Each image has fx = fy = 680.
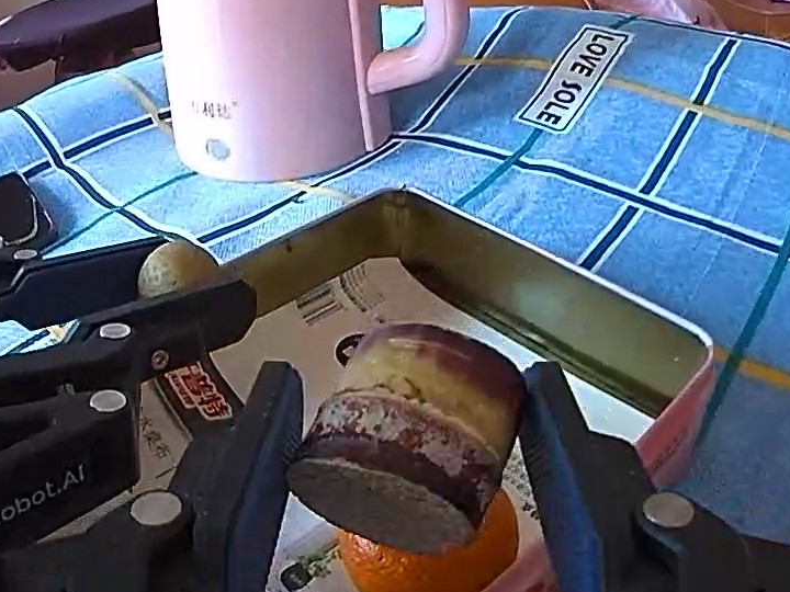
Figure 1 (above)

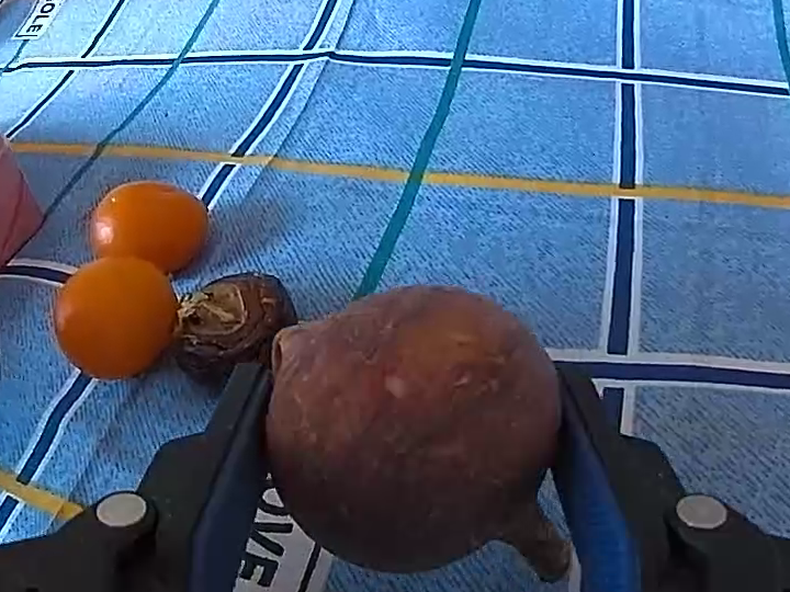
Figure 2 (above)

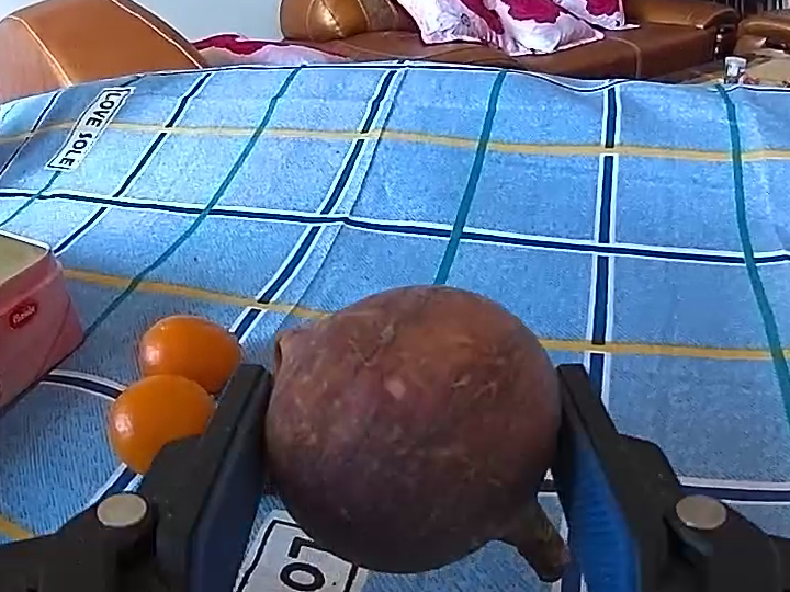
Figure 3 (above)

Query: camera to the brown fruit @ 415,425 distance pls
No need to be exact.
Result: It's about 9 cm away.
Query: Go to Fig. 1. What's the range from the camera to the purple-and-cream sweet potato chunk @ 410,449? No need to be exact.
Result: 9 cm from the camera.
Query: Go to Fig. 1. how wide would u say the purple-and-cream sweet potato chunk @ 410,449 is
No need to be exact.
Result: I'd say 3 cm.
